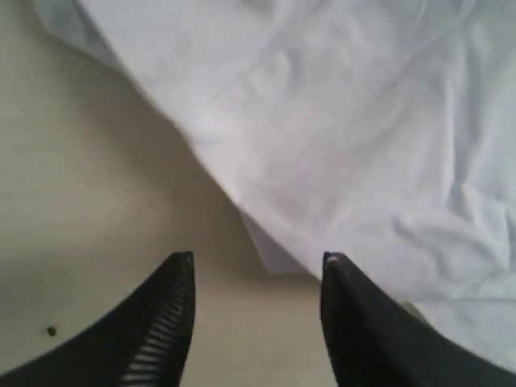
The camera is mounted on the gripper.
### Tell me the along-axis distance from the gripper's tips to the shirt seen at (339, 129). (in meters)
The shirt seen at (339, 129) is 0.050 m ahead.

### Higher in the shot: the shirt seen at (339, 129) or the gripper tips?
The shirt seen at (339, 129) is higher in the shot.

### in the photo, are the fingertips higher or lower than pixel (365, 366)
The fingertips are higher in the photo.

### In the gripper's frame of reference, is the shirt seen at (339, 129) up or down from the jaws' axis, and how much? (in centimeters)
The up/down offset of the shirt seen at (339, 129) from the tool axis, in the gripper frame, is 3.4 cm up.

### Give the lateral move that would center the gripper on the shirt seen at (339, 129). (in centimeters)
3.0 cm right to line up with the shirt seen at (339, 129).

